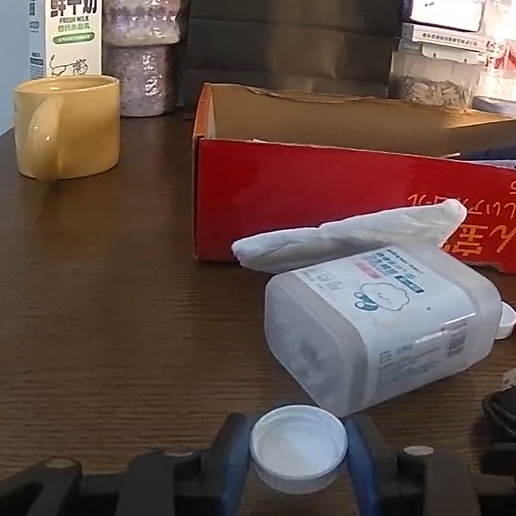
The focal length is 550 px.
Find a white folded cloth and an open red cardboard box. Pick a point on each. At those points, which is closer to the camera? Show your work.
White folded cloth: pixel (347, 238), depth ≈ 24.7 cm
Open red cardboard box: pixel (341, 192), depth ≈ 29.3 cm
Comparison: 24.7 < 29.3
Answer: white folded cloth
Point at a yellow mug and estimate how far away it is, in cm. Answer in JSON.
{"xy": [67, 134], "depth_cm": 40.2}
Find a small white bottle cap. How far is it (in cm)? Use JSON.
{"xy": [299, 448], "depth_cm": 13.4}
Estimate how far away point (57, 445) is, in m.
0.184
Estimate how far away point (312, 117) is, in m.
0.492
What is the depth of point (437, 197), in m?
0.302
